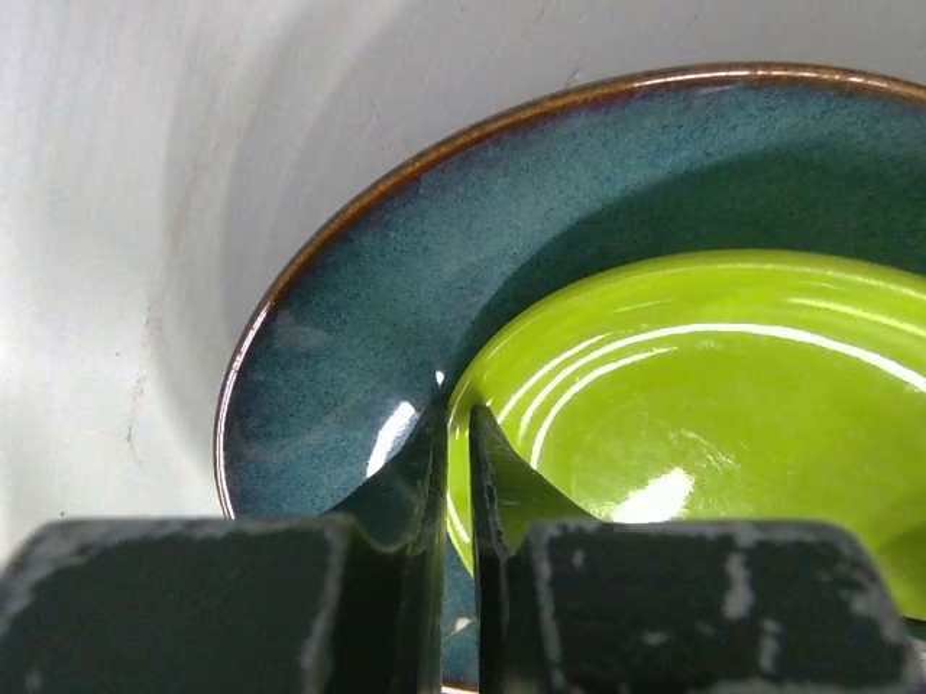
(1) how much distance between gripper fingers and the blue-grey plate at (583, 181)
Use a full sentence.
Solution: The Euclidean distance from the gripper fingertips to the blue-grey plate is 0.071m.
(2) Is the target, the small pale green round dish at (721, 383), left or right of where the fingers are? Use a full sentence.
Solution: Relative to the end effector, the small pale green round dish falls on the right.
